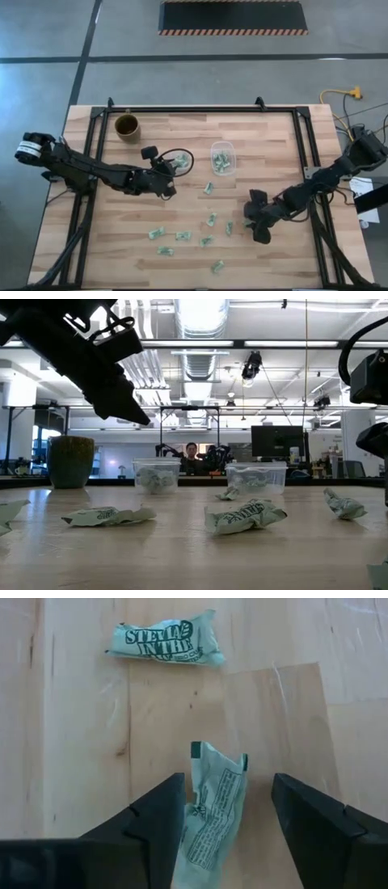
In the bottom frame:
Prompt: how much to nudge the hand left or right for the packet located at (x=211, y=810)
[centimetres]
Response: 1.0 to the left

